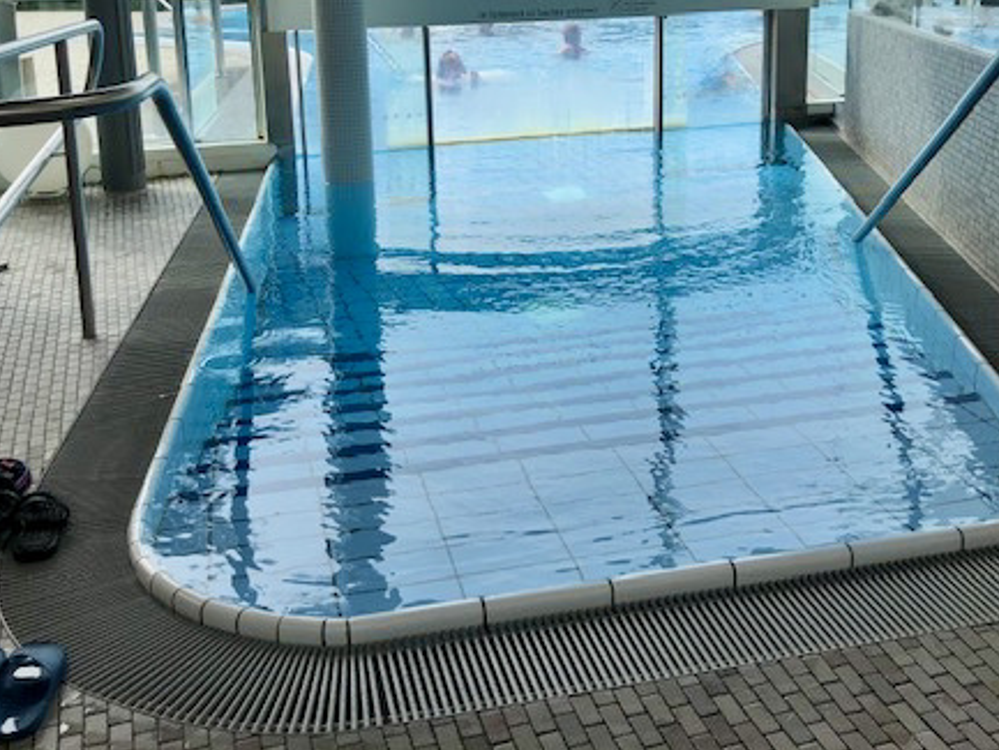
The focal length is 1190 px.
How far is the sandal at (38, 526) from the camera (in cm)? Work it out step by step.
Opposite edges: (38, 490), (38, 561)
True size: about 15.9 cm
Apparent size = 561 - 490 = 71 px
Depth = focal length * true size / apparent size = 1190 * 15.9 / 71 = 266.5 cm
